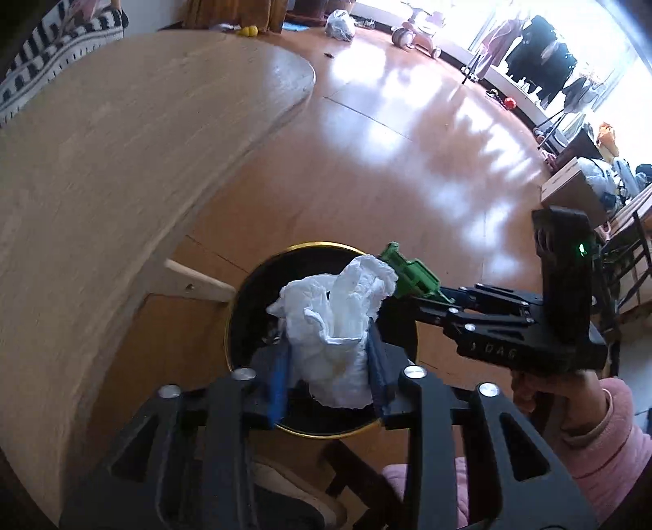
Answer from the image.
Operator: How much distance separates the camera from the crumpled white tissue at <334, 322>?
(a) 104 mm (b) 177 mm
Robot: a
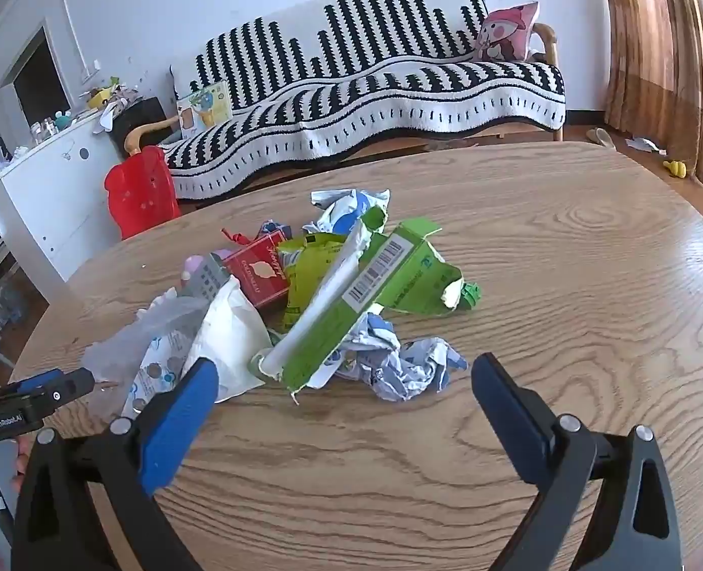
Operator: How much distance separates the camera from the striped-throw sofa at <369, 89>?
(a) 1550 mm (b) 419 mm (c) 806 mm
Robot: c
